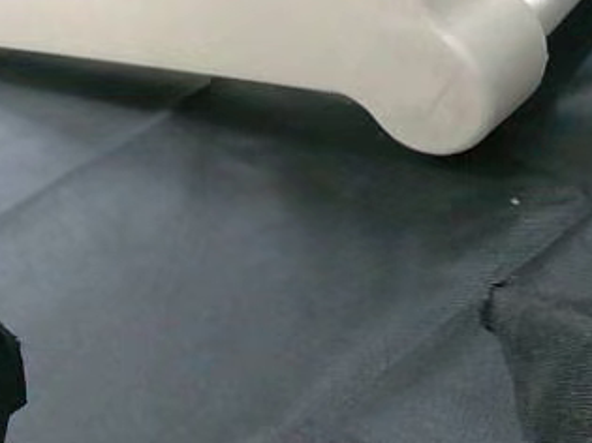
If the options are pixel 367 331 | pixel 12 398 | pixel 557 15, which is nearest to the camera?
pixel 12 398

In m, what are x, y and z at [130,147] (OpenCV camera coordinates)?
(-0.084, -0.037, 0.382)

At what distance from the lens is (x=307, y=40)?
1.005 ft

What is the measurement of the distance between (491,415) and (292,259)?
9.7 cm

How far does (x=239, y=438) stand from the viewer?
0.736 feet

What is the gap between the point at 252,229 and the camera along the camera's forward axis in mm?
301

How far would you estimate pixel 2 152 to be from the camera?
1.372 feet

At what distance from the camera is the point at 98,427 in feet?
0.79

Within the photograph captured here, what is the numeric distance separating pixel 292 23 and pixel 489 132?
0.09m

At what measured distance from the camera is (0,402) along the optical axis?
92 millimetres

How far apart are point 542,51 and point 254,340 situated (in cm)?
14.6

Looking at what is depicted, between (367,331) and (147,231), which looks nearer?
(367,331)

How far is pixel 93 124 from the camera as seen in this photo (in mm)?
413

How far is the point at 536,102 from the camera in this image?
12.43 inches

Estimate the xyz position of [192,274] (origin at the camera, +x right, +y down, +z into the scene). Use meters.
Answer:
(-0.039, 0.021, 0.289)

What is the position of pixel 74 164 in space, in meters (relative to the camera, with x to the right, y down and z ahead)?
(-0.114, -0.029, 0.385)

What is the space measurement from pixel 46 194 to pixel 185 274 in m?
0.12

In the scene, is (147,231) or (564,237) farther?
(147,231)

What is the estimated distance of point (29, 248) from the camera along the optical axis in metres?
0.34

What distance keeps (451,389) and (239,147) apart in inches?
6.72

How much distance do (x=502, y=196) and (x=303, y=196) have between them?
0.08m

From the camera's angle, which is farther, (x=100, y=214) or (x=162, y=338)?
(x=100, y=214)

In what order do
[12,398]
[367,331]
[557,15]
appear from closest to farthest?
[12,398], [367,331], [557,15]
